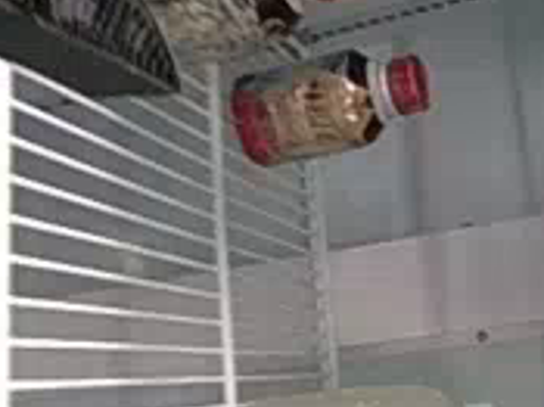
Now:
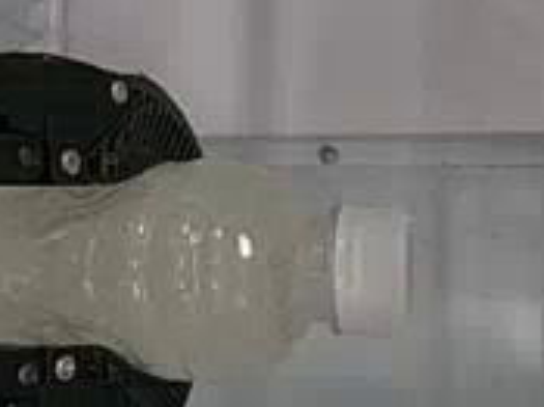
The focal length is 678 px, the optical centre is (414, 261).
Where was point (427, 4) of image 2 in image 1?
[526, 249]
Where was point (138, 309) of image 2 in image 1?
out of view
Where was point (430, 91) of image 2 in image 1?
[535, 297]
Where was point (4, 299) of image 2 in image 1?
out of view
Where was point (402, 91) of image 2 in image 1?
[519, 299]
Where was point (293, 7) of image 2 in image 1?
[452, 261]
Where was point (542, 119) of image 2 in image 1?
out of view
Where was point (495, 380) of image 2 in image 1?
out of view
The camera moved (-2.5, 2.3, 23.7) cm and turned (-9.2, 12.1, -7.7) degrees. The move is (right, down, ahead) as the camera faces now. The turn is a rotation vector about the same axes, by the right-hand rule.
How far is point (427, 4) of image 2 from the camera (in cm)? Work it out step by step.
Match in image 1: (526, 249)
Lens distortion: small
Corrected for the turn = (526, 249) rotated by (9.2, -12.1, 7.7) degrees = (390, 145)
Parallax in y = 145 - 4 = 141 px
Pixels from centre = 145 - 261 = -116 px
Depth = (focal length * move down - pixels from centre * move ahead) / parallax = (678 * 2.3 - (-116) * 23.7) / 141 = (1559.4 - (-2749.2)) / 141 = 4308.6 / 141 = 30.6 cm
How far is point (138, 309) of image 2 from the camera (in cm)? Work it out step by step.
Match in image 1: out of view, so can't triangulate
Depth by eye: about 14.9 cm
